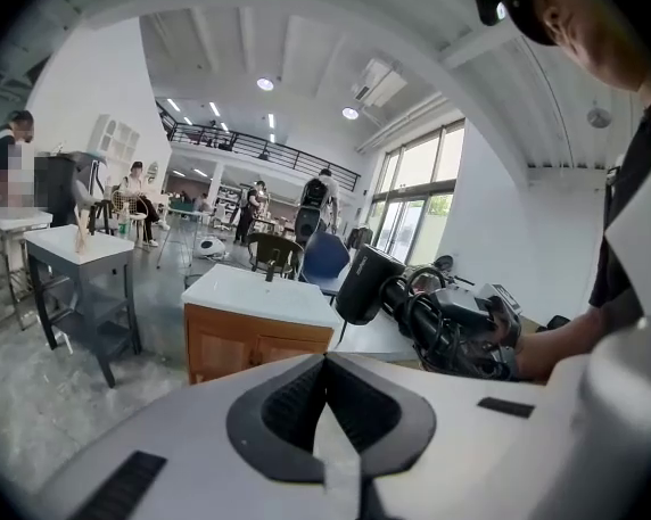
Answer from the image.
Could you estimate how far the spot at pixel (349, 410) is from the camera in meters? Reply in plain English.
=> The spot at pixel (349, 410) sits about 0.08 m away.
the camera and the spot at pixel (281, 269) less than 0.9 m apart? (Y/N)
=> N
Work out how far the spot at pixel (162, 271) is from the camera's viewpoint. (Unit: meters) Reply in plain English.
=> 1.42 m or so.
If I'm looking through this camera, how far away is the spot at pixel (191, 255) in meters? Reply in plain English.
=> Roughly 2.14 m.
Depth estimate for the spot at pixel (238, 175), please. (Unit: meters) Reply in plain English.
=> That's 5.83 m.
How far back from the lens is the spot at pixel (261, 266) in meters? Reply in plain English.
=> 1.45 m from the camera.
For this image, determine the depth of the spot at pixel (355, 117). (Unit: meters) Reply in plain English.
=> Roughly 4.78 m from the viewpoint.
